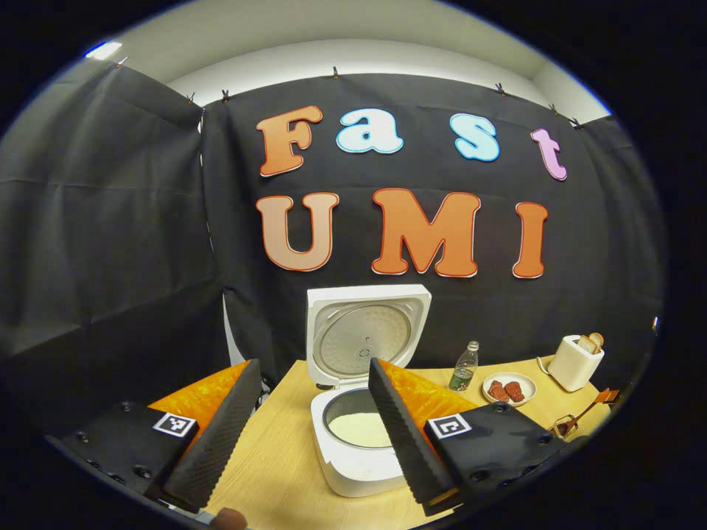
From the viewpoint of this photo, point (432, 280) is 0.767 meters away.
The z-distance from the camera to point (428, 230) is 0.739 meters.
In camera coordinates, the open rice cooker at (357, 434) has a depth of 0.402 meters.
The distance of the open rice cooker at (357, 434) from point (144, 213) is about 0.924 meters.
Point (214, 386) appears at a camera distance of 0.092 meters.
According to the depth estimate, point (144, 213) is 0.504 meters from the camera.
